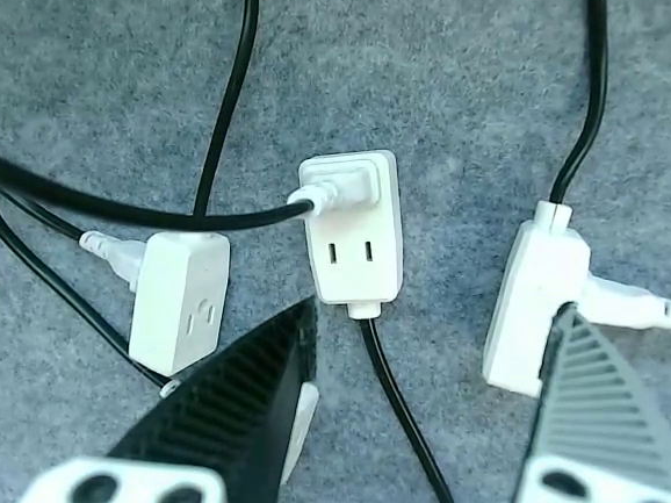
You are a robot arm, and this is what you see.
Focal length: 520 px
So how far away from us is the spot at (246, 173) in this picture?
~0.188 m
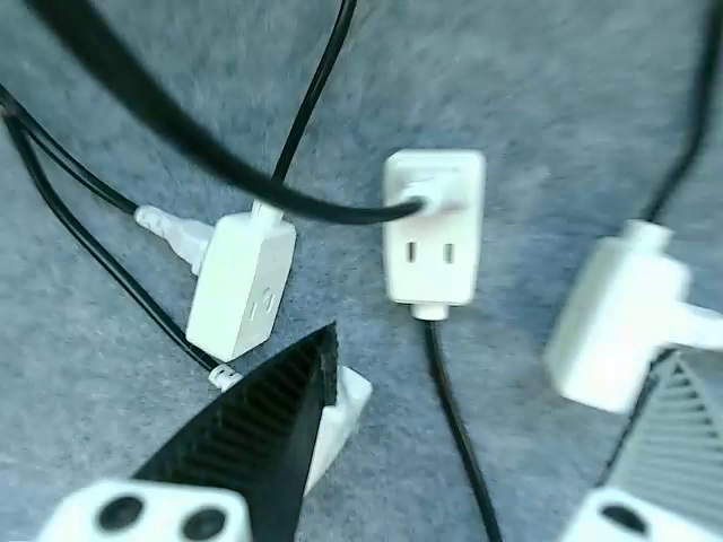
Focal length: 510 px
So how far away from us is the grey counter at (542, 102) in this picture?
~0.159 m
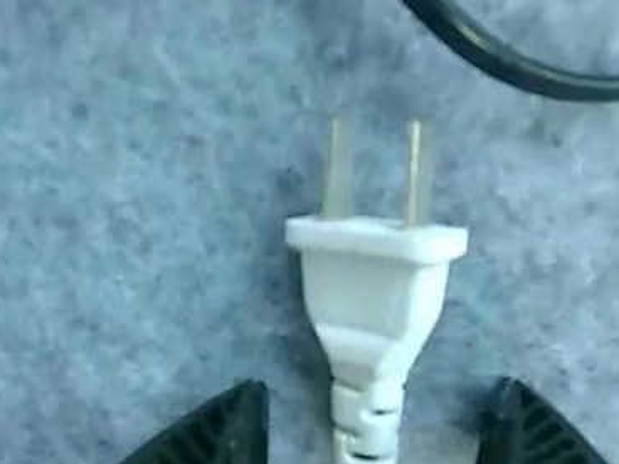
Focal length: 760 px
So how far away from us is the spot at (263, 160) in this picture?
~0.120 m
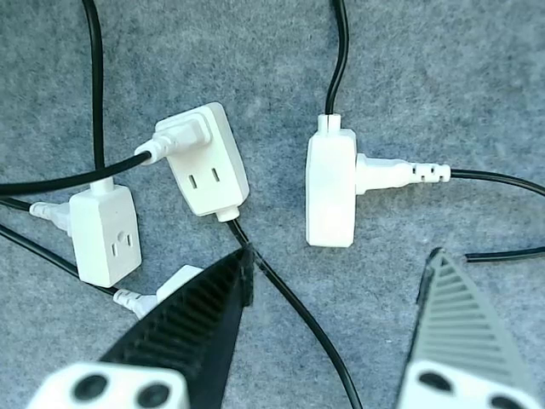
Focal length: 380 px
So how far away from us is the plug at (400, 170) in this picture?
~0.158 m
